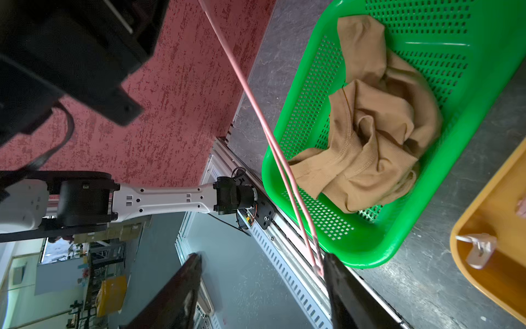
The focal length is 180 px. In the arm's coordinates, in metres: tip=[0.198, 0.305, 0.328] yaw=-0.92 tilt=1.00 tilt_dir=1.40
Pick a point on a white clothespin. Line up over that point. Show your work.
White clothespin: at (478, 250)
Going straight down, the gripper lands at: (386, 225)
Gap right in the picture ≈ 0.082 m
Gap up in the picture ≈ -0.022 m
Picture right, in the arm's axes = (cos(yaw), sin(yaw)) = (cos(-0.92), sin(-0.92)) = (0.606, -0.796)
Picture up, in the arm's axes = (-sin(yaw), cos(yaw)) = (0.796, 0.606)
Move = gap right × picture right + gap up × picture up = 0.082 × (0.606, -0.796) + (-0.022) × (0.796, 0.606) = (0.032, -0.079) m
Goal = tip + move = (0.198, 0.305) + (0.032, -0.079) = (0.230, 0.226) m
Length of the move = √(0.032² + (-0.079)²) = 0.085 m
Lined up already (within 0.02 m)? 0.085 ≥ 0.02, so no
